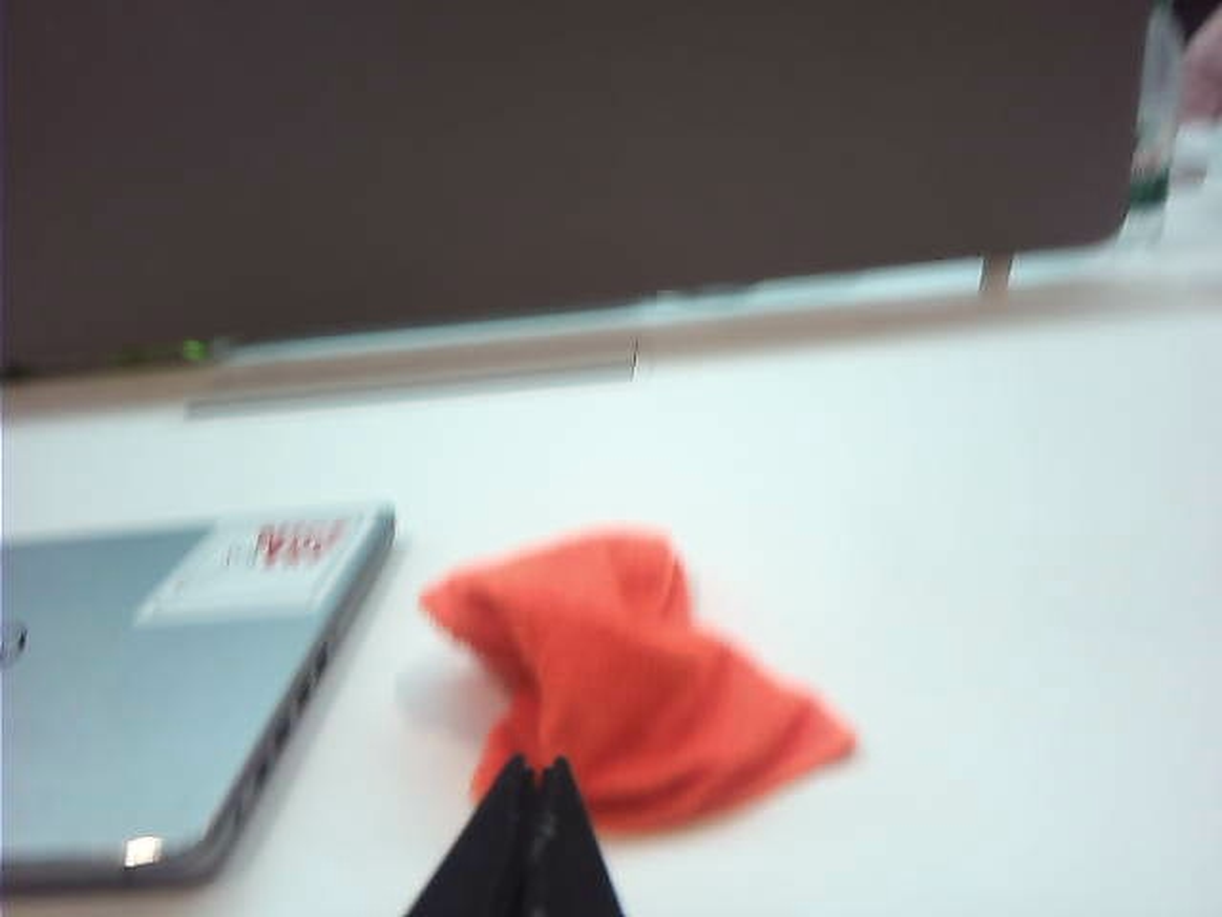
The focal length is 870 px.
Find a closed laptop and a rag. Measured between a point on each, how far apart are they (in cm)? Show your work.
Closed laptop: pixel (174, 690), depth ≈ 35.0 cm
Rag: pixel (631, 690), depth ≈ 29.1 cm
Difference across the image ≈ 18.3 cm
Depth difference = 35.0 - 29.1 = 5.9 cm
Total distance = √(difference across the image² + depth difference²) = √(18.3² + 5.9²) = 19.2 cm
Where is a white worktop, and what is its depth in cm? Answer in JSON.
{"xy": [993, 554], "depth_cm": 39.9}
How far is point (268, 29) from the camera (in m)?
0.698
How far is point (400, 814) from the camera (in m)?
0.303
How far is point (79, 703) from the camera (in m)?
0.351
